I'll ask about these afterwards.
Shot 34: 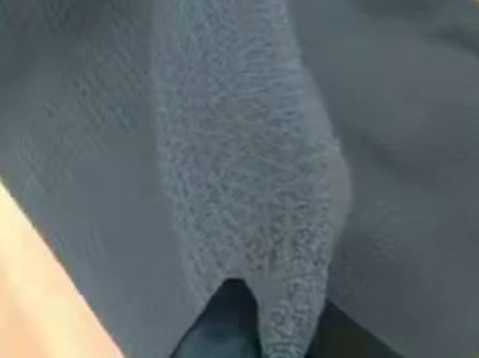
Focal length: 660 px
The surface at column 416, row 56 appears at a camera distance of 263mm.
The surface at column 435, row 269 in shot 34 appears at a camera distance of 247mm.
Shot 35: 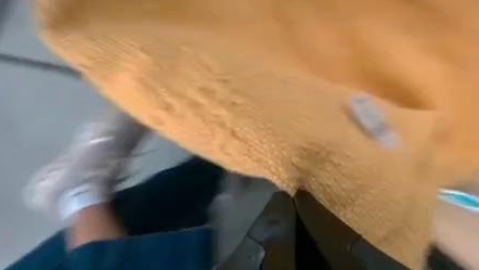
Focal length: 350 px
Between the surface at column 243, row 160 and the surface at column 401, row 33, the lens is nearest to the surface at column 243, row 160.
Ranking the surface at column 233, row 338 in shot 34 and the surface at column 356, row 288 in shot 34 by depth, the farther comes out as the surface at column 356, row 288 in shot 34.
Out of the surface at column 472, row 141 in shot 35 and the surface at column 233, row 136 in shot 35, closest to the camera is the surface at column 233, row 136 in shot 35.
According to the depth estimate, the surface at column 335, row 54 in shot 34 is 266mm from the camera.
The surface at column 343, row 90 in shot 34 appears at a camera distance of 262mm.
